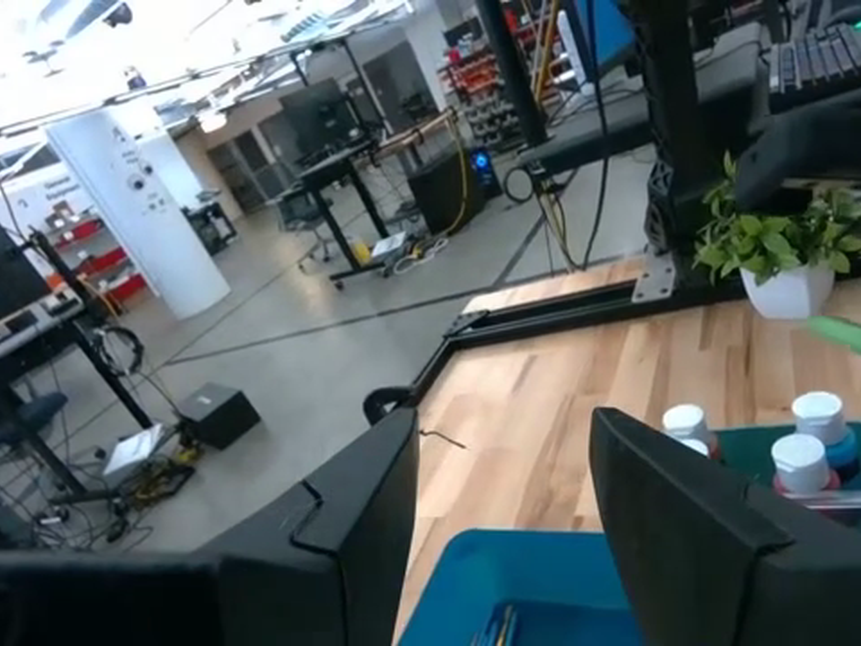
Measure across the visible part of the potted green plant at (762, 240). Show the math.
Real size: about 14.2 cm
Edge pixels: (707, 224), (849, 266)
Size in pixels = sqrt((849 - 707)^2 + (266 - 224)^2) = 148 px
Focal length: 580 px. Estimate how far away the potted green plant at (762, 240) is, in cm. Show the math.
Depth = focal length * real size / size in pixels = 580 * 14.2 / 148 = 55.6 cm
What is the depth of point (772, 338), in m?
0.592
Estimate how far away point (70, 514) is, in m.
2.987
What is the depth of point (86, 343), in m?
3.129
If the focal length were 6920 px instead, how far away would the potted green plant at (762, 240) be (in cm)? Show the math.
Depth = focal length * real size / size in pixels = 6920 * 14.2 / 148 = 663.9 cm
